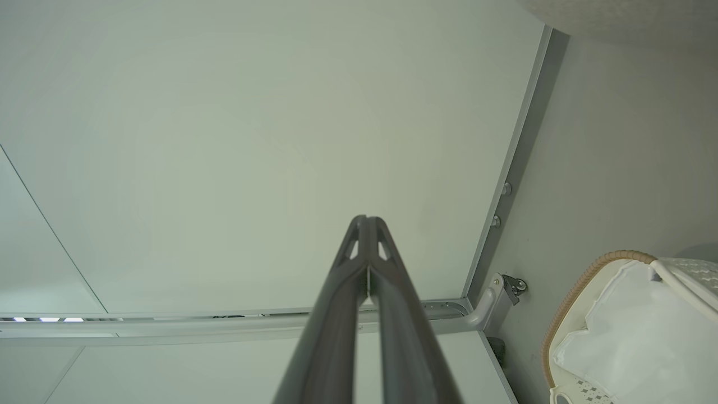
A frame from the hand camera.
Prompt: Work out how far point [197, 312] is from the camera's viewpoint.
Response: Roughly 32.8 inches.

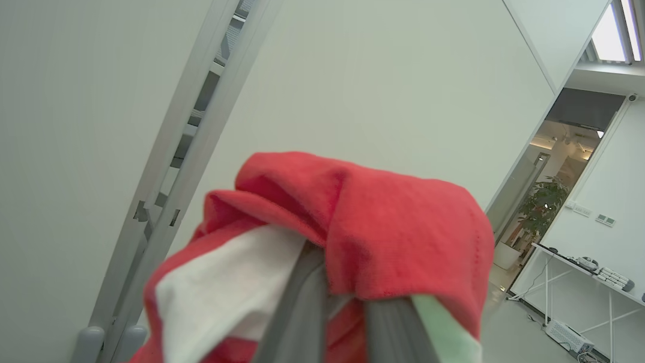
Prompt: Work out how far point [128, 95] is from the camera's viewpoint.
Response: Roughly 17.4 inches.

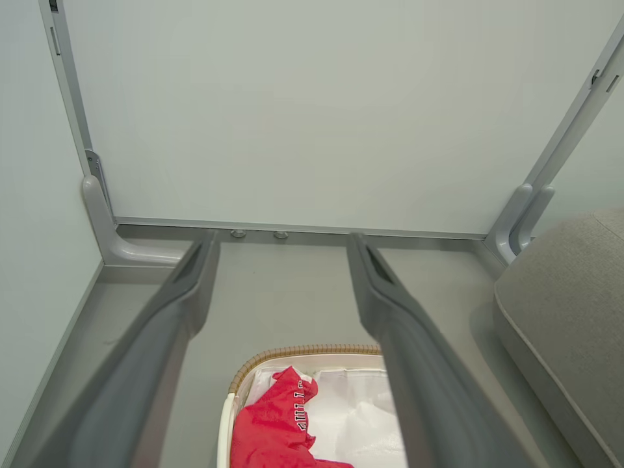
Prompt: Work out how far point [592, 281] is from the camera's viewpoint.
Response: Roughly 18.9 inches.

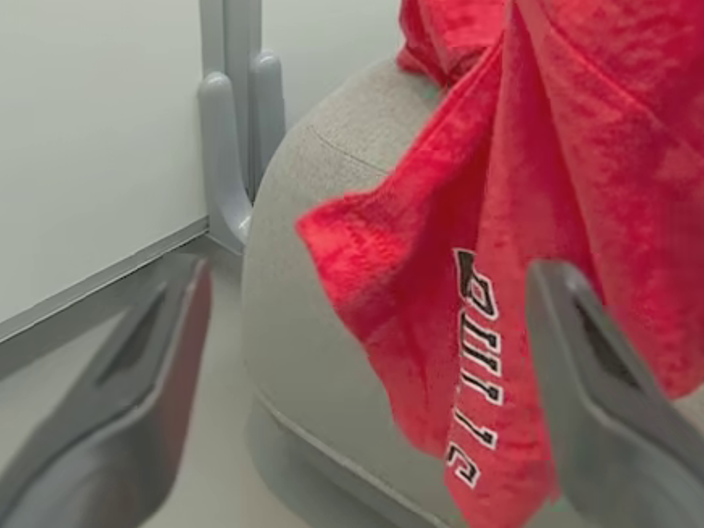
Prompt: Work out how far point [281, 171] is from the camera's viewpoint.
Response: Roughly 19.9 inches.

